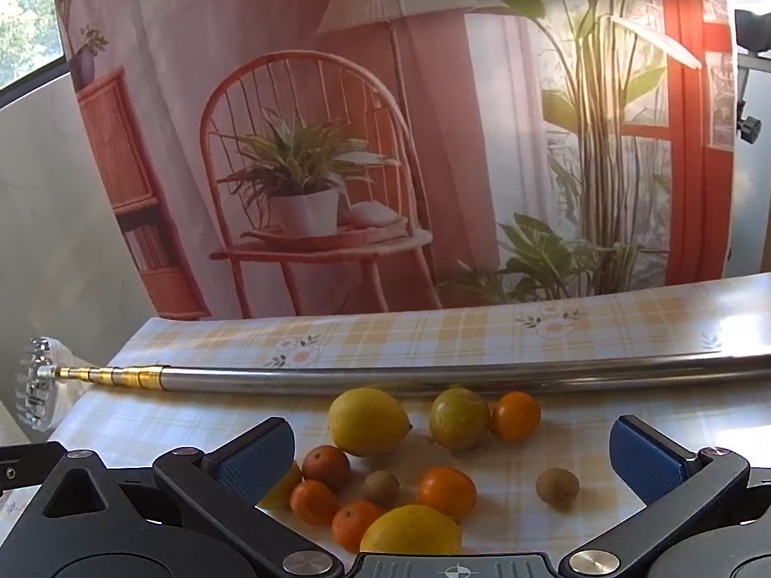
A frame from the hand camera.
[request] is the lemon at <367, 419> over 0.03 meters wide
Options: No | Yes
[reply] Yes
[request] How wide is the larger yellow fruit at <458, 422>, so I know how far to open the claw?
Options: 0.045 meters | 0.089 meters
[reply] 0.045 meters
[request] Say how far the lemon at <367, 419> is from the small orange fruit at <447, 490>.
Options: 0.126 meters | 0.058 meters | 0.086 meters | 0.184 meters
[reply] 0.086 meters
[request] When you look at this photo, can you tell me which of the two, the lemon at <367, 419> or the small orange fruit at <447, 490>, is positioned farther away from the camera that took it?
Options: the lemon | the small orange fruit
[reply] the lemon
